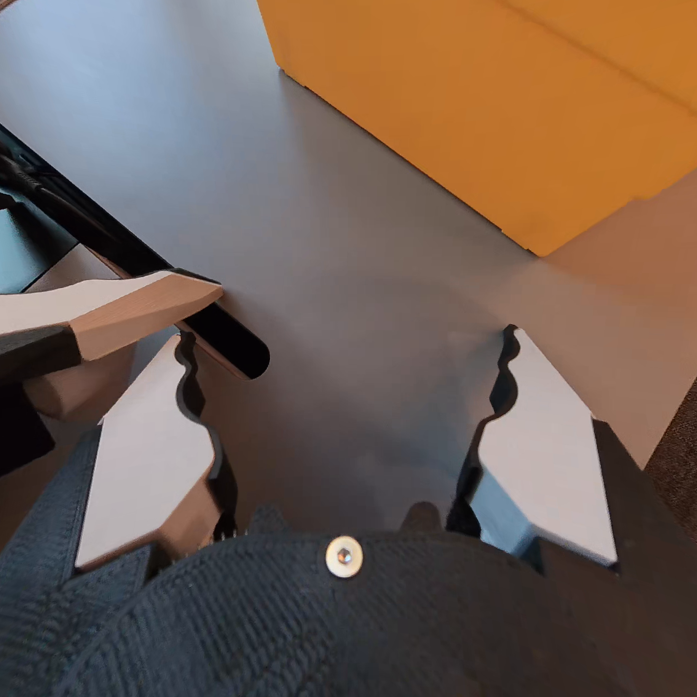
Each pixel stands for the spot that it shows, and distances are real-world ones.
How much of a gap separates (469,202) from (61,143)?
0.732 ft

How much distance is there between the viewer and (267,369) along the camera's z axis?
0.461 ft

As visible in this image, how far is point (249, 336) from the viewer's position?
145mm

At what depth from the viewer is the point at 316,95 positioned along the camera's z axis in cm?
17.3

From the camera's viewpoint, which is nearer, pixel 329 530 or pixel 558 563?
pixel 558 563

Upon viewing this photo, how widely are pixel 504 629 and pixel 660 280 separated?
0.586 feet

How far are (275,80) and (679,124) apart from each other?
0.19 m

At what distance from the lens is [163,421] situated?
3.18 inches

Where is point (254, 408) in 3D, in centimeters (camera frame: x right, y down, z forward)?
(-4.2, 2.7, 13.7)

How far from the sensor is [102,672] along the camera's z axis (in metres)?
0.04

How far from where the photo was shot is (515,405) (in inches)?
3.31

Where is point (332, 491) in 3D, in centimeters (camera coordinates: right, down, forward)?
(-0.6, 6.0, 12.9)

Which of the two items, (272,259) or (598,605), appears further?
(272,259)

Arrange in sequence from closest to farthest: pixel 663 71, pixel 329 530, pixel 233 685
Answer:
pixel 233 685 → pixel 663 71 → pixel 329 530

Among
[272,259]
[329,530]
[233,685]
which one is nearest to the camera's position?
[233,685]

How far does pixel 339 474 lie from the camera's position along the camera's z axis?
131 millimetres

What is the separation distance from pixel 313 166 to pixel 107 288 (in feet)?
0.38

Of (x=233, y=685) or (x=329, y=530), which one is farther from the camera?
(x=329, y=530)

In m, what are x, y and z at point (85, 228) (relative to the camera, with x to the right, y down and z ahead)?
(-0.135, -0.062, 0.158)

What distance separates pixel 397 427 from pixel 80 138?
0.23 meters

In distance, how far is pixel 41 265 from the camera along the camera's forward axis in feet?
0.50

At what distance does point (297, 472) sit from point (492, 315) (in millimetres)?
113

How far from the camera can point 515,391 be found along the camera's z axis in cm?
8.9
